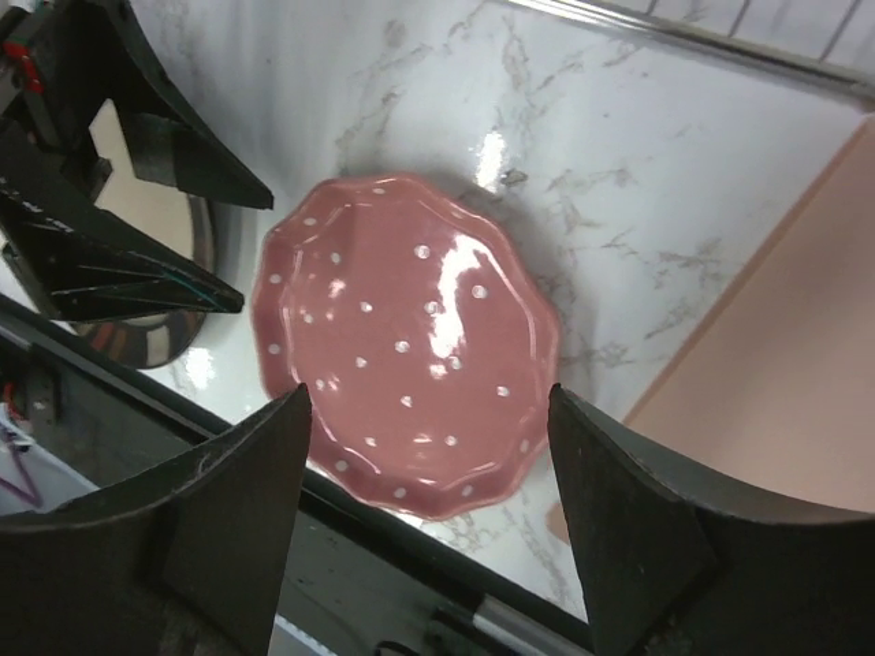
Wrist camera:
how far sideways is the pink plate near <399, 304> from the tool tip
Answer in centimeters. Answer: 1.6 cm to the left.
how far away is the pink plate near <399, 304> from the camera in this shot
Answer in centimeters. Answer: Roughly 29.6 cm.
